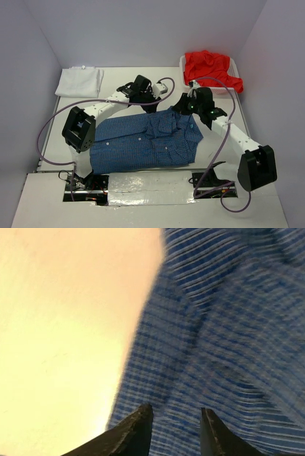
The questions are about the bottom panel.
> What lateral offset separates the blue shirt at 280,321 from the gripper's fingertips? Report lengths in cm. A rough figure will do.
8 centimeters right
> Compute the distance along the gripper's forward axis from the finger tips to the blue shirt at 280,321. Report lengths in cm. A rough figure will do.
approx. 9 centimeters
